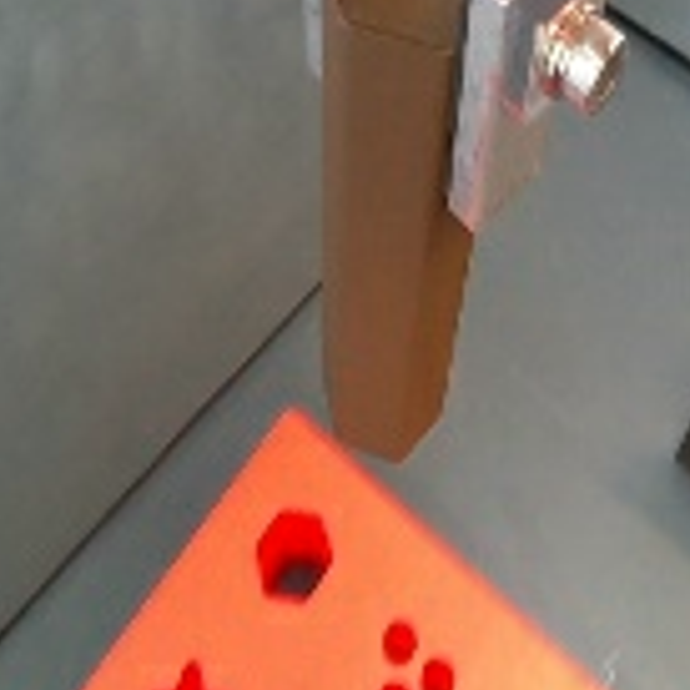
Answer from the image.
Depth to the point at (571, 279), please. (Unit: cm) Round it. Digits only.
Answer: 50
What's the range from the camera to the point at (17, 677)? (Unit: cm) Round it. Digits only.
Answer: 40
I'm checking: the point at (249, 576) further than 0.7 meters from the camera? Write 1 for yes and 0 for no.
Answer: 0
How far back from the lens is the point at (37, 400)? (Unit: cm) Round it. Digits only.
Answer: 41
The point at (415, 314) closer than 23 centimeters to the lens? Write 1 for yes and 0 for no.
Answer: 1
